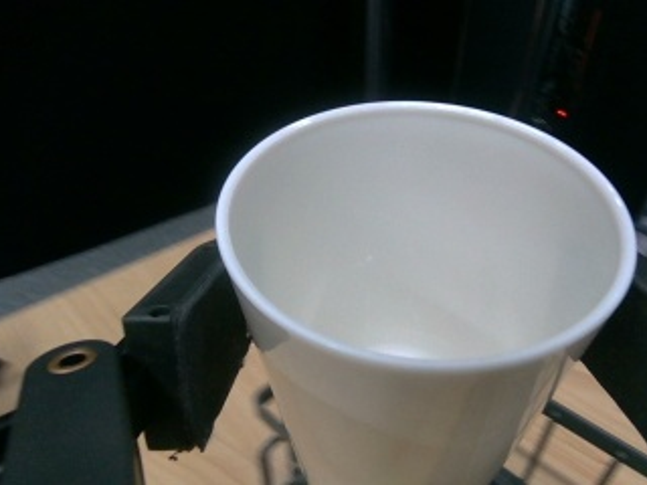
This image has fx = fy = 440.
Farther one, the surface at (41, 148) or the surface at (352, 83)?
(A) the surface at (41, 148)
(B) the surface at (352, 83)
B
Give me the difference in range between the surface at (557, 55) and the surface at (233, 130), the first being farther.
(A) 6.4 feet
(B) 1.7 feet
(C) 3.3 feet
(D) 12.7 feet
B
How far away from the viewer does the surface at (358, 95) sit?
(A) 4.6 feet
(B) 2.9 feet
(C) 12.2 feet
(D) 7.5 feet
A
